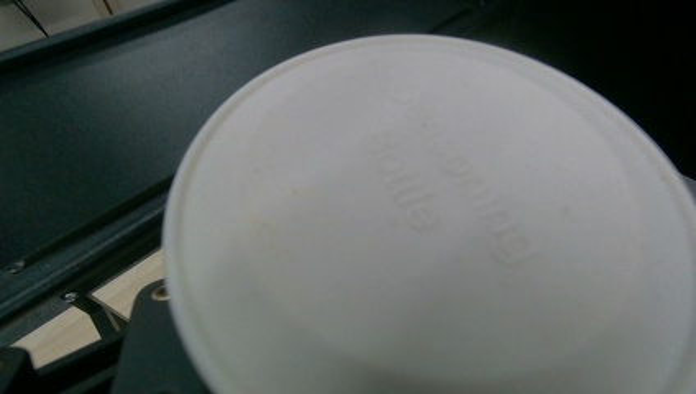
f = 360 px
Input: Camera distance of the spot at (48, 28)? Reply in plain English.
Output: Close to 4.3 feet.
